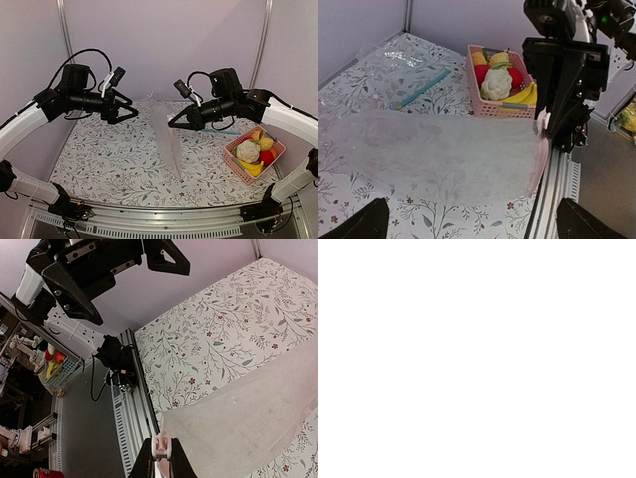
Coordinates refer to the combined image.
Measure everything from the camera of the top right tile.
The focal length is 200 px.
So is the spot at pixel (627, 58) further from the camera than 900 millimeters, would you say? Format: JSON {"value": false}
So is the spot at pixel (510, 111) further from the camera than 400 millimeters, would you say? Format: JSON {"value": true}
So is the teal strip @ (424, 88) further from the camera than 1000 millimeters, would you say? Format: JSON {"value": false}
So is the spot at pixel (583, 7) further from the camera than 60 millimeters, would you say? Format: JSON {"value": true}
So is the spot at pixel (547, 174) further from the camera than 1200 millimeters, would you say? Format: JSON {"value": false}
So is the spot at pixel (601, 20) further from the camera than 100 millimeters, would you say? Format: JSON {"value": true}
